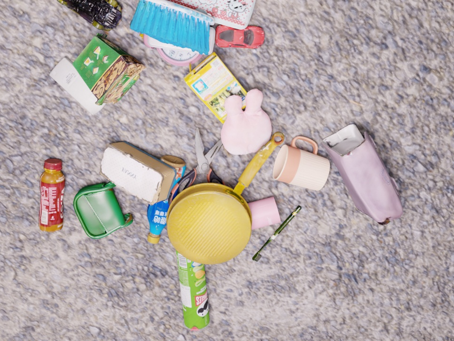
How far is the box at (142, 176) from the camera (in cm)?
98.0
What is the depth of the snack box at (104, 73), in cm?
92.7
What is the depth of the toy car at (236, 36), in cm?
93.1
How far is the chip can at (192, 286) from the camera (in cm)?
110.7
